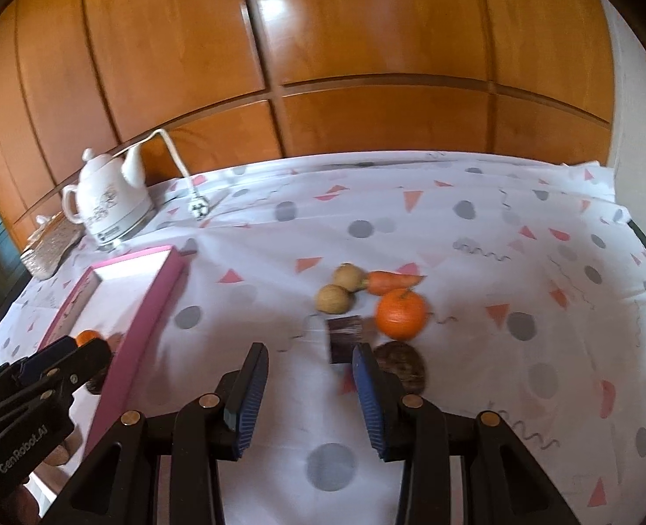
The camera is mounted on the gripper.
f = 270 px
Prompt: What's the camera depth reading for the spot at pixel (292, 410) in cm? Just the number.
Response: 16

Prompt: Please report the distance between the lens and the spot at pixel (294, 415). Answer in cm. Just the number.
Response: 16

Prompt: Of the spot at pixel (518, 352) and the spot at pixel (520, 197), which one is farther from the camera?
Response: spot at pixel (520, 197)

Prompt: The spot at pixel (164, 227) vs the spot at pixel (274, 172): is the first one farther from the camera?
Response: No

